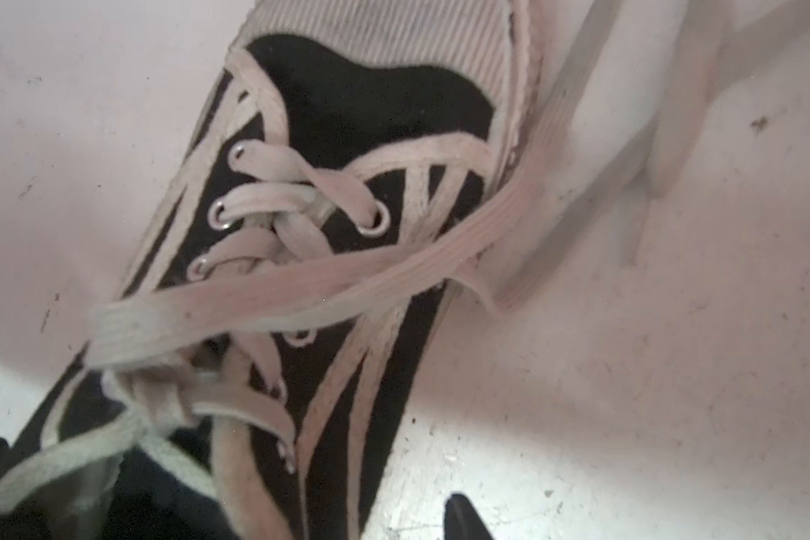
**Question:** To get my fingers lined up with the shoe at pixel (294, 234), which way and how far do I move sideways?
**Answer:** 0.8 inches left, roughly.

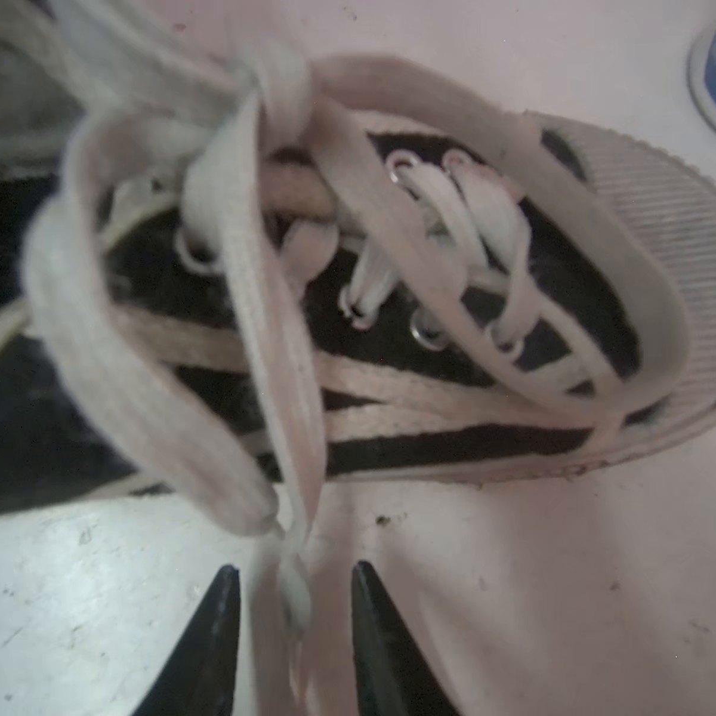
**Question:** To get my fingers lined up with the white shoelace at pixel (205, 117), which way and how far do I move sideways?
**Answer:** 0.5 inches left, roughly.

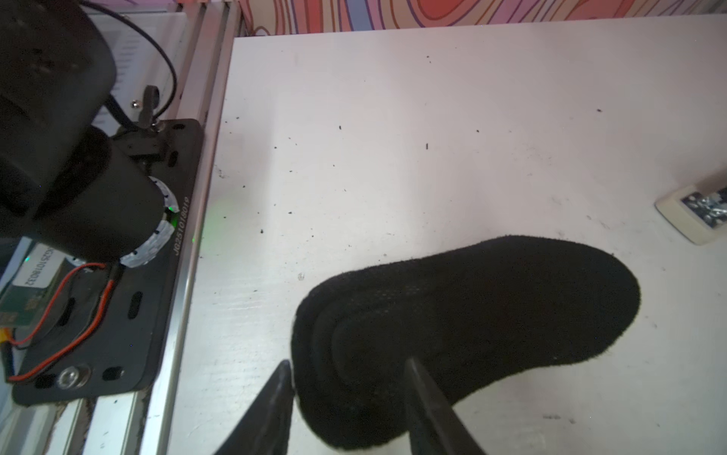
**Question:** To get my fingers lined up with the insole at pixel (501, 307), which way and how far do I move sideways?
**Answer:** 3.8 inches right, roughly.

